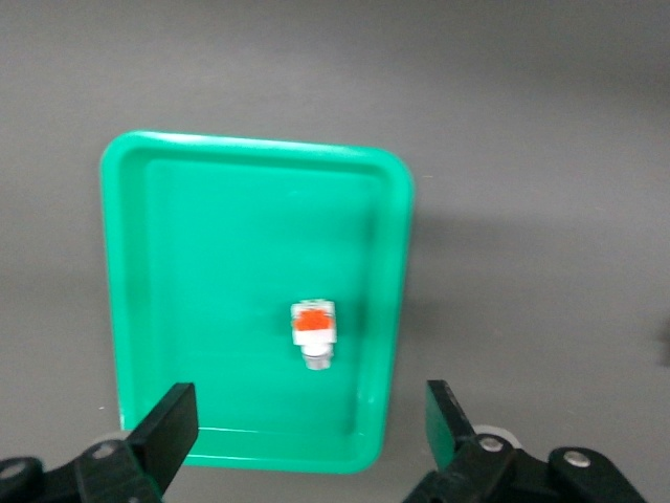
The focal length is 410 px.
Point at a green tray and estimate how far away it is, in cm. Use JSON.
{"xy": [209, 262], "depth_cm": 39.0}
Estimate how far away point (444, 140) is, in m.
0.362
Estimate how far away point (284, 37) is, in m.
0.339
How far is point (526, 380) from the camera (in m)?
0.428
